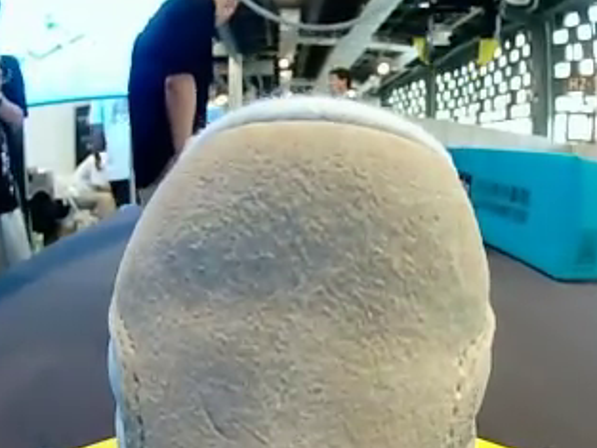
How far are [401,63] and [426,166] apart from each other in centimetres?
683.8

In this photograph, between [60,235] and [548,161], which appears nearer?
[548,161]

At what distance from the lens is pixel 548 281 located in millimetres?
380

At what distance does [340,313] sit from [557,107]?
6.259 metres

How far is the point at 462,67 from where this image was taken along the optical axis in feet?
19.214

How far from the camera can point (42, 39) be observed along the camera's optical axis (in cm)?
150.1

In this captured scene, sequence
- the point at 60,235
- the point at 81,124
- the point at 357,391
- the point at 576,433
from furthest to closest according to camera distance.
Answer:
the point at 81,124 → the point at 60,235 → the point at 576,433 → the point at 357,391

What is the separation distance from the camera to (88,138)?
4438 millimetres

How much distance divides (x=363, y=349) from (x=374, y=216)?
0.069ft

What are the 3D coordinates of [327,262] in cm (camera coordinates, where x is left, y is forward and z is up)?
(-0.4, 6.2, -0.6)

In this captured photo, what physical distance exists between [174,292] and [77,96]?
6.454 feet

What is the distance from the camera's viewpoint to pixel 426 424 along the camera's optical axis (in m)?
0.056

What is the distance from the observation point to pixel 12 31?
4.661ft

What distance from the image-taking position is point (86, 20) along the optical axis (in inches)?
62.15

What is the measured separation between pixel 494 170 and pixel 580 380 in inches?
15.24

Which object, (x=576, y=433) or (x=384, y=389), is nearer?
(x=384, y=389)

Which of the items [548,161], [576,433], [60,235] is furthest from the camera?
[60,235]

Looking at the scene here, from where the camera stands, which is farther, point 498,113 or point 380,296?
point 498,113

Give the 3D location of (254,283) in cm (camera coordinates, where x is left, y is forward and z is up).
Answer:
(0.7, 6.1, -0.9)

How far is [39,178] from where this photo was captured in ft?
10.008

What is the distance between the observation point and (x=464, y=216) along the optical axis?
0.068 m

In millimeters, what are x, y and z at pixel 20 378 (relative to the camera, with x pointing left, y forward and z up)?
(166, 182, -84)

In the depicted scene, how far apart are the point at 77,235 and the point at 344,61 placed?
19.024ft
